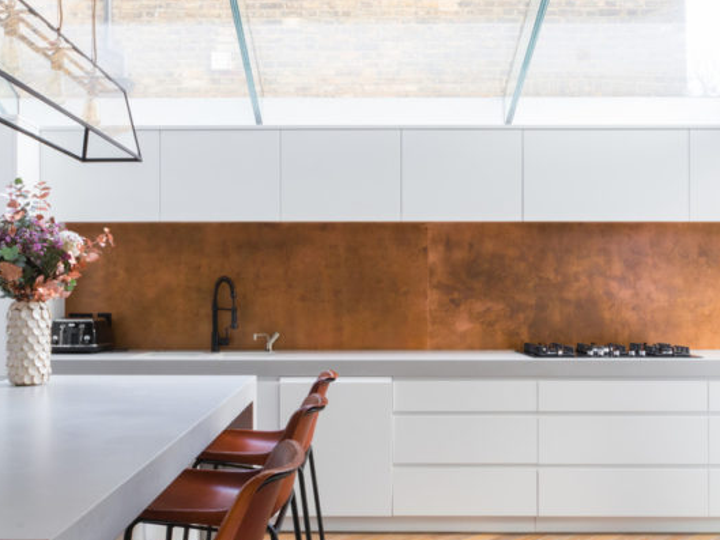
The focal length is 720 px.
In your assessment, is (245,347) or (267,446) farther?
(245,347)

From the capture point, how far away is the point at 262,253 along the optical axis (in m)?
4.37

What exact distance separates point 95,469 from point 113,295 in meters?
3.29

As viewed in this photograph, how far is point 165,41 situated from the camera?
382cm

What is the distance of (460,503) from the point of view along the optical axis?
145 inches

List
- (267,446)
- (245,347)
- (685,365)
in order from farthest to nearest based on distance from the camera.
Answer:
(245,347)
(685,365)
(267,446)

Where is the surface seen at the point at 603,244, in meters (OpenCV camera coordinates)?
(1.47, -0.16, 4.36)

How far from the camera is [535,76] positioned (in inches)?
159

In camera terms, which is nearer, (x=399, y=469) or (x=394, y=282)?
(x=399, y=469)

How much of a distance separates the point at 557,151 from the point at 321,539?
243cm

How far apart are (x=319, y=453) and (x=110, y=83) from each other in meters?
2.06

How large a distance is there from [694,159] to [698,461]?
1611 mm

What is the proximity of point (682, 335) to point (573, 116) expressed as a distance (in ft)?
4.80

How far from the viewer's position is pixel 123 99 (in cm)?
279

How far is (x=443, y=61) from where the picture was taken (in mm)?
3972

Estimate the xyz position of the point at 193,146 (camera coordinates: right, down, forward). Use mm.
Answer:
(-917, -683, 3990)

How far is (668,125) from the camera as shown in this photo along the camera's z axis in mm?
3962

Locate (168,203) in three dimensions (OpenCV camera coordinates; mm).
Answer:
(-1062, -368, 3992)

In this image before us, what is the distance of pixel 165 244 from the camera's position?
4375 mm

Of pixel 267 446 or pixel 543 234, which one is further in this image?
pixel 543 234

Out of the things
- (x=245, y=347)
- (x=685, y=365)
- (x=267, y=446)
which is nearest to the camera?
(x=267, y=446)

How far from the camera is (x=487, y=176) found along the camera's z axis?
3985mm

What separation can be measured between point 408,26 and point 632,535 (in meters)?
2.85
